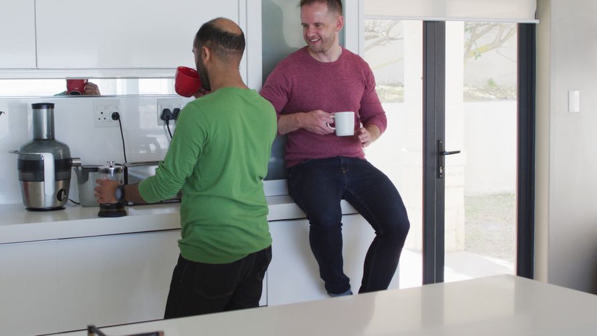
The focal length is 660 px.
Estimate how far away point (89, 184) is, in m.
2.658
